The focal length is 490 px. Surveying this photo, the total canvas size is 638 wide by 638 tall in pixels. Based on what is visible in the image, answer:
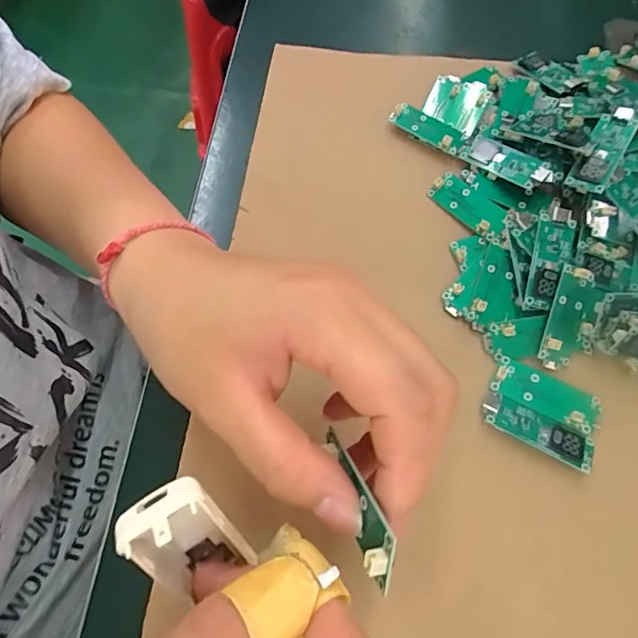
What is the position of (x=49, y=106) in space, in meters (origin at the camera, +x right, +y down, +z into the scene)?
(-0.152, -0.121, 0.266)

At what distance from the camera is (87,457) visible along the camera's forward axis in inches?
11.21

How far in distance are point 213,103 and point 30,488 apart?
0.904 metres

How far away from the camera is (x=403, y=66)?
31.8 centimetres

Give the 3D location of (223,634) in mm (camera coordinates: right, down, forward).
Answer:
(-21, 70, 114)

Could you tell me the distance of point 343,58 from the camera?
327 millimetres

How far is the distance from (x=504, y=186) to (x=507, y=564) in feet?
0.636

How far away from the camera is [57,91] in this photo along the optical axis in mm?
268

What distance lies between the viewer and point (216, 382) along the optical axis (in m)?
0.145

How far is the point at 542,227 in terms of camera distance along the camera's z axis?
249 millimetres

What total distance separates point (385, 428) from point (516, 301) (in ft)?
0.521

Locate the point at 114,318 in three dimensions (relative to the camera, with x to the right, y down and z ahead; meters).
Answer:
(-0.136, -0.001, 0.324)

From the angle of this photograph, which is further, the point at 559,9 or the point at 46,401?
the point at 559,9

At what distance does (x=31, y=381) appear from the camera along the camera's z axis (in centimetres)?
20.9

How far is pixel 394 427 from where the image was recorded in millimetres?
131

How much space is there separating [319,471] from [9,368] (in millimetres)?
139

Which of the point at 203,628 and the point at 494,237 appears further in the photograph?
the point at 494,237

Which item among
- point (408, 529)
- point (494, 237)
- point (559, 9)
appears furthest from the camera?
point (559, 9)

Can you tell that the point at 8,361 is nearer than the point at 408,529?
Yes

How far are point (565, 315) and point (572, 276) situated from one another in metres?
0.020

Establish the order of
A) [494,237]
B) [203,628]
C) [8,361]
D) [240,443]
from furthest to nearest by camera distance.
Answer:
[494,237] > [8,361] > [240,443] > [203,628]

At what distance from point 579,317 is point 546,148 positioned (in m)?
0.095

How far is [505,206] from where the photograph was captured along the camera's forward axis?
27.3cm
